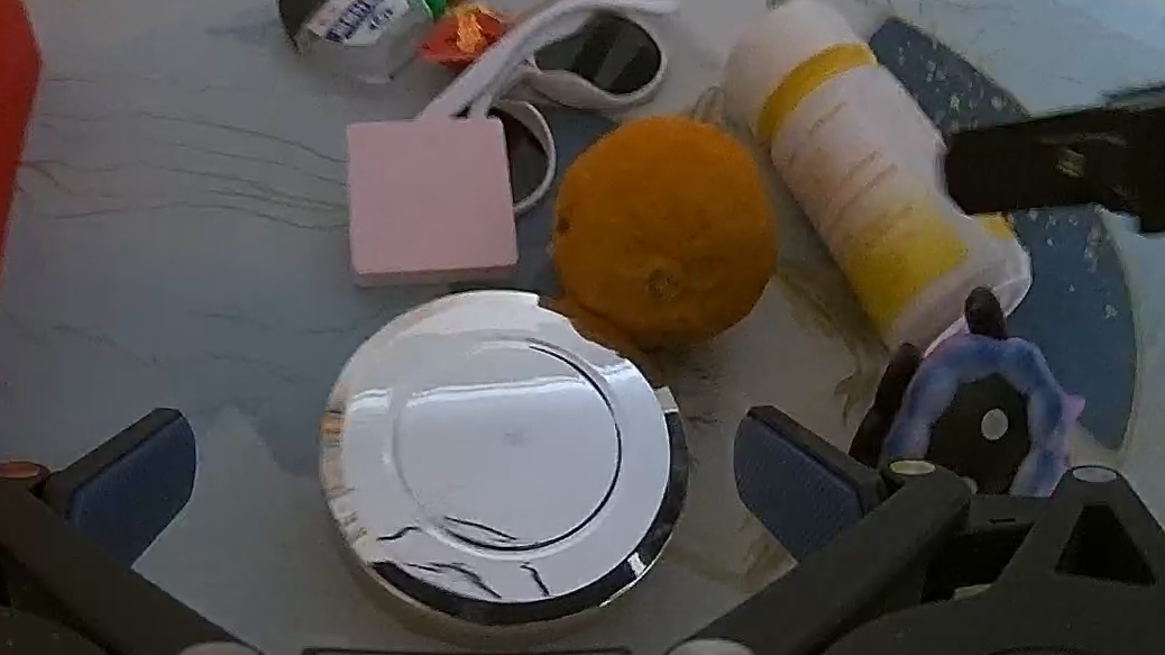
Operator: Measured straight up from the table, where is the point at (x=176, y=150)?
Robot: Its height is 0 cm.
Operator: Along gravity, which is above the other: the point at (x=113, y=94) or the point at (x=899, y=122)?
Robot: It's the point at (x=899, y=122).
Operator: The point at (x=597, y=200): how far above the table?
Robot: It's 4 cm up.
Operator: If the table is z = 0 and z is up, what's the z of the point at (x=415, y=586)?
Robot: It's 2 cm up.
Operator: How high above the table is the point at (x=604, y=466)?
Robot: It's 2 cm up.
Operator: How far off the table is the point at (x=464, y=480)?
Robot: Its height is 2 cm.
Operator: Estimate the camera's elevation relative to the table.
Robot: It's 18 cm up.
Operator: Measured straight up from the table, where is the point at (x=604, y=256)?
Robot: Its height is 4 cm.
